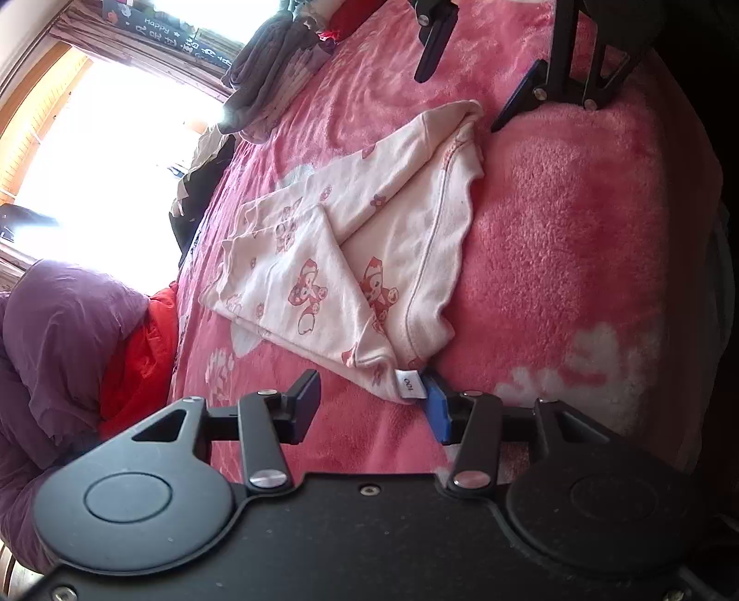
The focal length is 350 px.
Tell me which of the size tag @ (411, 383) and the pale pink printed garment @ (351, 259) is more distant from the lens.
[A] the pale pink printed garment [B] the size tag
A
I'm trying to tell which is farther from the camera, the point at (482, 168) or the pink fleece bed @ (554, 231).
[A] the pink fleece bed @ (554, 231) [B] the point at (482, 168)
B
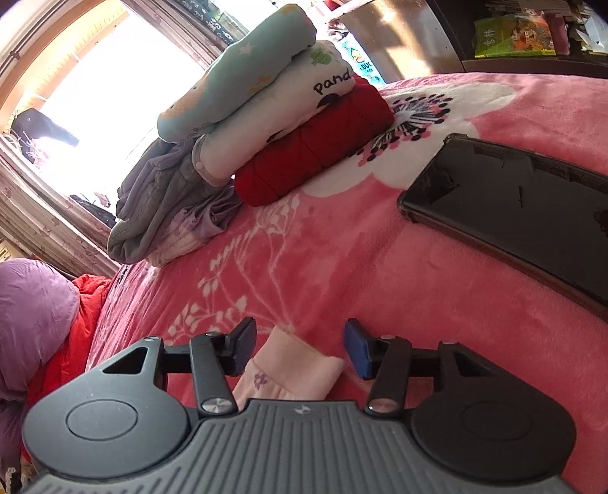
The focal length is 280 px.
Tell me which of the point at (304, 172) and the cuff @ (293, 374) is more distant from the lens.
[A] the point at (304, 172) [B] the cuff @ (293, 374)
A
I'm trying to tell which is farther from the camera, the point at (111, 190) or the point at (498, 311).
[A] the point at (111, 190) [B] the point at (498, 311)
A
